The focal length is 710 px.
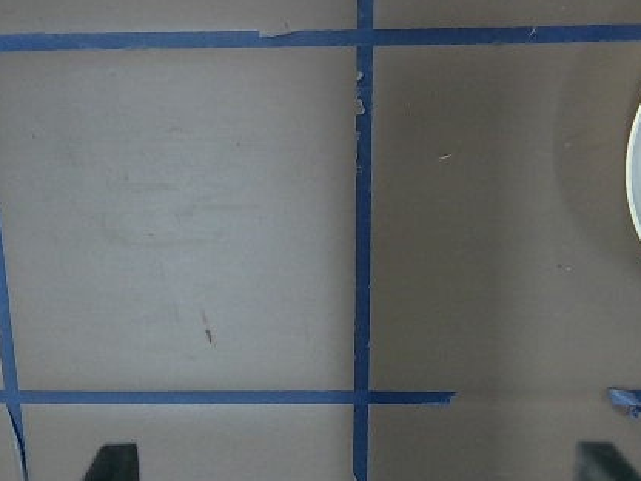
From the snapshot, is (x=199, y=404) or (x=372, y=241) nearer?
(x=372, y=241)

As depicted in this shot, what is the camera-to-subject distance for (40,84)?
44.4 cm

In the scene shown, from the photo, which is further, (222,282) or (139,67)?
(222,282)

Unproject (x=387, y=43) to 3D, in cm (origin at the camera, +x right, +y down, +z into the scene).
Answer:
(4.1, -12.1, 43.7)

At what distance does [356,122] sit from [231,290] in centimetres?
14.0

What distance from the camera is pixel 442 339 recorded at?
0.490 meters

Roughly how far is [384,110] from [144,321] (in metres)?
0.215

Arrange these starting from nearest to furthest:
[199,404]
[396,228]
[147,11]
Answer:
[147,11]
[396,228]
[199,404]

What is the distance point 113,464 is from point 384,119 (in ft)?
1.130

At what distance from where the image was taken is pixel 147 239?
0.472 m

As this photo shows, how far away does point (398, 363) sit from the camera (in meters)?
0.495

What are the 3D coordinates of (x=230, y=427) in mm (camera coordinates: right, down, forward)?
(-64, 132, 509)

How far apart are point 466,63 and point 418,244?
0.390ft

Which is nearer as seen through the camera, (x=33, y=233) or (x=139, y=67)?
(x=139, y=67)

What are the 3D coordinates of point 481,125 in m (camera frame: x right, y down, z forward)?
(0.101, -0.072, 0.450)

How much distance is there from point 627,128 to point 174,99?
0.285 meters

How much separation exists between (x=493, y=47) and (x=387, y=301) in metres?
0.177

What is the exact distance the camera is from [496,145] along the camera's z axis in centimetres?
45.4

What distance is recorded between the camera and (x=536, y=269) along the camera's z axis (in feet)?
1.561

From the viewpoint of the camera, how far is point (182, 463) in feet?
1.697

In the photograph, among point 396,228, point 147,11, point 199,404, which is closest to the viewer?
point 147,11

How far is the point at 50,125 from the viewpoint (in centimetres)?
45.1

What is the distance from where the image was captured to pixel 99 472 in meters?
0.133
